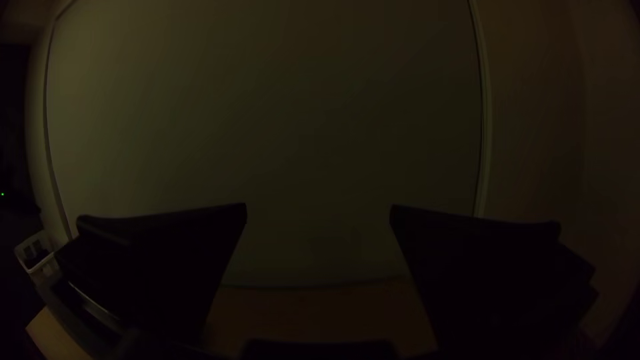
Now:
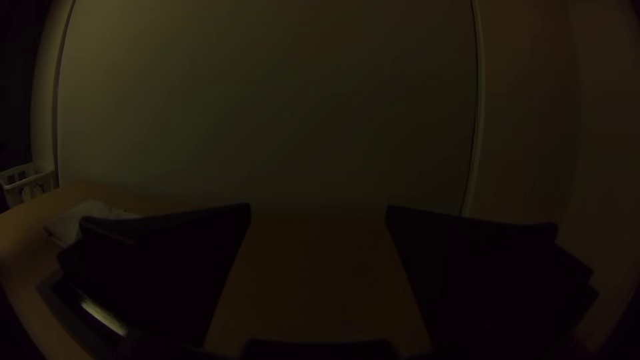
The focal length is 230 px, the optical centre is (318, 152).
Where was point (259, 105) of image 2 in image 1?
[257, 196]
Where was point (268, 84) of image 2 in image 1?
[262, 175]
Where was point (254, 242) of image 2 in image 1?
[278, 329]
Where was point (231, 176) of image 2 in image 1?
[243, 259]
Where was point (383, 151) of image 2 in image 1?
[387, 222]
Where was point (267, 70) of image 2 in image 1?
[258, 160]
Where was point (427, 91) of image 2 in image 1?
[431, 153]
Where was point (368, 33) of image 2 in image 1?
[363, 99]
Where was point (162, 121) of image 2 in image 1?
[164, 212]
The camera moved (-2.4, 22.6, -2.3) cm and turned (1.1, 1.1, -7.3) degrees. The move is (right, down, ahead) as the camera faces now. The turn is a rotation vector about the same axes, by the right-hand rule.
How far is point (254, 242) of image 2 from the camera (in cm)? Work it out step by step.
In image 1: (278, 329)
Lens distortion: too large to triangulate
Depth ≈ 42.6 cm
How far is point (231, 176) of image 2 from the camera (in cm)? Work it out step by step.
In image 1: (243, 259)
Lens distortion: too large to triangulate
Depth ≈ 60.1 cm
